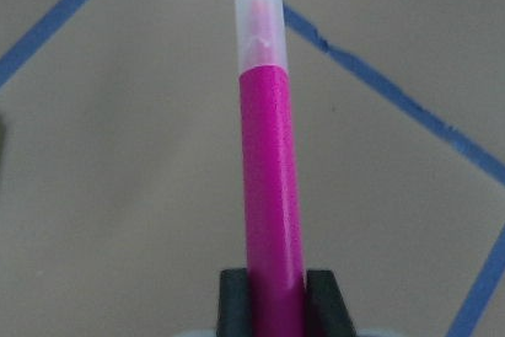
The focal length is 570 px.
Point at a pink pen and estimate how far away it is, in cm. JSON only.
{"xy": [274, 255], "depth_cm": 14.7}
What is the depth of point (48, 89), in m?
0.270
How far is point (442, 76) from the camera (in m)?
0.300
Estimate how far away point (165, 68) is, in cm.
28.1
